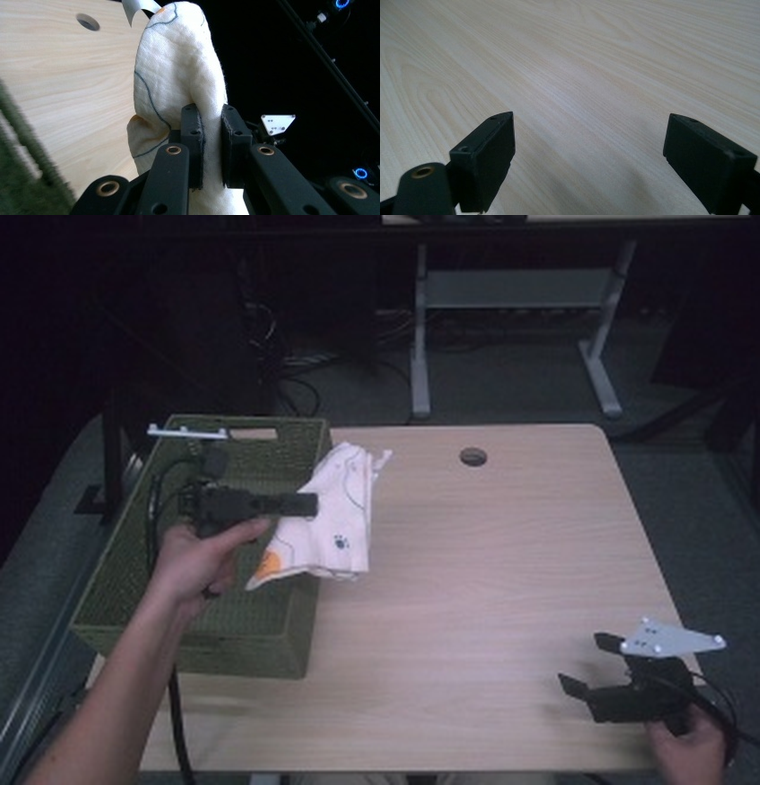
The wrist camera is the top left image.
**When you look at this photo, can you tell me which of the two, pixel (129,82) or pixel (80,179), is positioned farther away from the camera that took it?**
pixel (129,82)

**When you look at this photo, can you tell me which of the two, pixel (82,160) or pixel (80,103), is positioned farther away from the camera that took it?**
pixel (80,103)

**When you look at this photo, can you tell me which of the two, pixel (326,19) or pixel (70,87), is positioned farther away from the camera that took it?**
pixel (326,19)

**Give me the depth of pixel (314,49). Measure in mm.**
1189mm

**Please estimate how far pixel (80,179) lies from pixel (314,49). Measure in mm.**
1380mm

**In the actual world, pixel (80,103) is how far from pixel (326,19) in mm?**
1419mm

